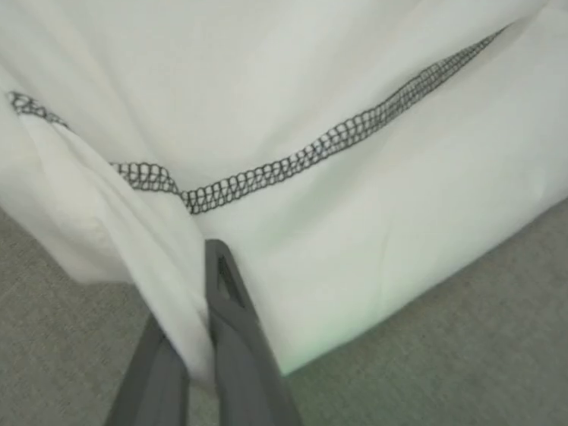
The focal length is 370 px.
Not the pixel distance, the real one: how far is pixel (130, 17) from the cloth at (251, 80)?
60 mm or so.
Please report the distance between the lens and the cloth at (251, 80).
The camera is 149 mm from the cloth at (251, 80).
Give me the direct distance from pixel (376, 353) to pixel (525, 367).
48 mm or so.
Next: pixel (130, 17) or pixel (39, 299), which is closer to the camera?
Pixel (39, 299) is closer.
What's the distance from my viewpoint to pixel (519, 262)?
Pixel (519, 262) sits about 148 mm away.
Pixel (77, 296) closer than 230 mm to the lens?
yes
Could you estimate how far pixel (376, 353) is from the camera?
127 mm.
